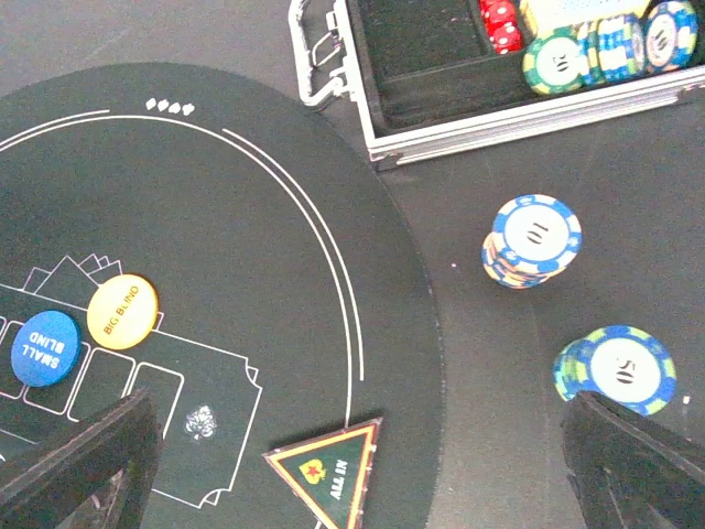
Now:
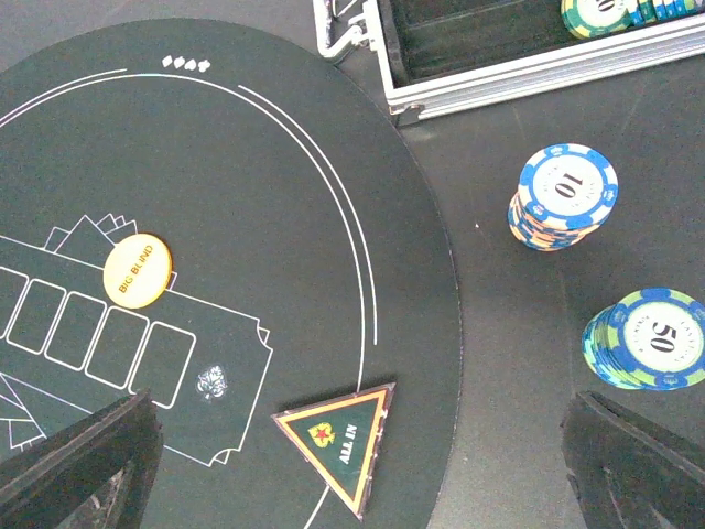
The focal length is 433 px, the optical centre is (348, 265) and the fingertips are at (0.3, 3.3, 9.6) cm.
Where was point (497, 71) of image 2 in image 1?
[469, 124]
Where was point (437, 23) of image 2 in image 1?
[412, 77]
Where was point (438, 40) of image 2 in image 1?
[414, 92]
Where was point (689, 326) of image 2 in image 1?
[646, 360]
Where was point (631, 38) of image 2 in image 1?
[587, 97]
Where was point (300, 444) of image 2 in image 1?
[291, 482]
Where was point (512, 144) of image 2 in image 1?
[483, 189]
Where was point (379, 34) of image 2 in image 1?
[359, 88]
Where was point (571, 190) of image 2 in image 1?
[539, 237]
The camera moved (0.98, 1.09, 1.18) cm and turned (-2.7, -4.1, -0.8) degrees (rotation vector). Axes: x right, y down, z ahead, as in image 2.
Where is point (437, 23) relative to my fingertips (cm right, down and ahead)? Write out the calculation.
In image 1: (412, 77)
Lens distortion: small
With the camera's turn undone = (412, 77) rotated by (2.7, 4.1, 0.8) degrees = (449, 51)
Shift in y = 51 - 23 = 28 px
Pixels from centre = 51 - 265 = -214 px
Depth = (focal length × move down - pixels from centre × move ahead) / shift = (433 × 1.09 - (-214) × 1.18) / 28 = (471.97 - (-252.52)) / 28 = 724.49 / 28 = 25.9 cm
Right of the camera ≈ 5.4 cm
Down from the camera ≈ -14.7 cm
Offset = (right, down, depth) - fingertips = (5.4, -14.7, 25.9) - (0.3, 3.3, 9.6) = (5.1, -18.0, 16.3) cm
Is that point where the fingertips would close? no
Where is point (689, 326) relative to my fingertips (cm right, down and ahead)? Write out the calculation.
In image 1: (646, 360)
Lens distortion: small
With the camera's turn undone = (646, 360) rotated by (2.7, 4.1, 0.8) degrees = (690, 348)
Shift in y = 348 - 326 = 22 px
Pixels from centre = 348 - 265 = 83 px
Depth = (focal length × move down - pixels from centre × move ahead) / shift = (433 × 1.09 - 83 × 1.18) / 22 = (471.97 - 97.94) / 22 = 374.03 / 22 = 17.0 cm
Right of the camera ≈ 13.6 cm
Down from the camera ≈ 2.4 cm
Offset = (right, down, depth) - fingertips = (13.6, 2.4, 17.0) - (0.3, 3.3, 9.6) = (13.3, -0.9, 7.4) cm
Is that point where the fingertips would close? no
